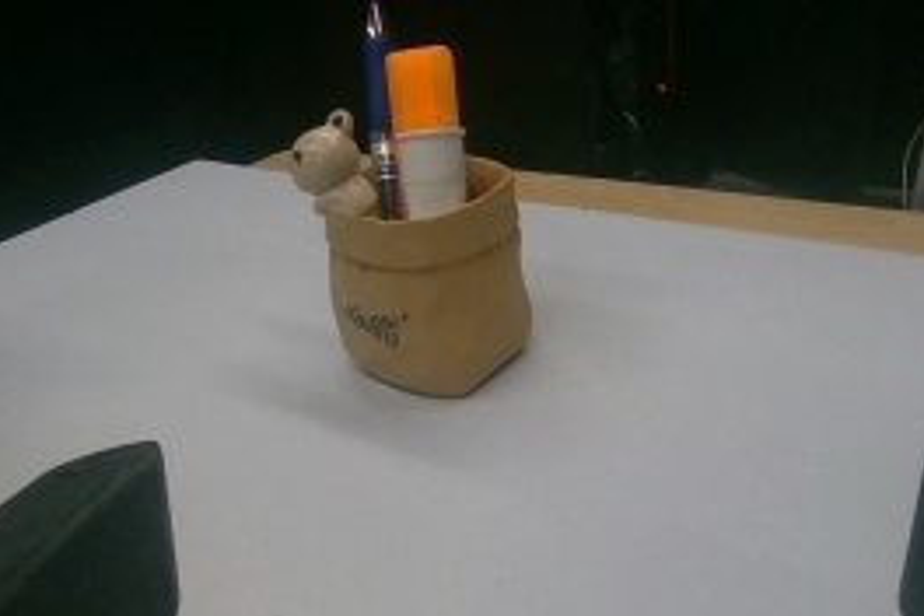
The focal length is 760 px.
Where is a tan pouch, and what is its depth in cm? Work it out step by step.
Location: (432, 313)
Edges: (335, 294), (519, 269)
Apparent size = sqrt((519 - 335)^2 + (294 - 269)^2) = 186 px
Real size: about 7.4 cm
Depth = focal length * real size / apparent size = 760 * 7.4 / 186 = 30.2 cm
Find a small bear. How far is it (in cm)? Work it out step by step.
Location: (323, 148)
Edges: (316, 127), (341, 211)
Apparent size = sqrt((341 - 316)^2 + (211 - 127)^2) = 88 px
Real size: about 3.1 cm
Depth = focal length * real size / apparent size = 760 * 3.1 / 88 = 26.8 cm
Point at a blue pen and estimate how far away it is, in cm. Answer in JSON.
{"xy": [383, 47], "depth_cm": 31.0}
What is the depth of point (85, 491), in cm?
7.4
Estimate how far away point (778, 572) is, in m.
0.215
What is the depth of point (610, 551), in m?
0.231
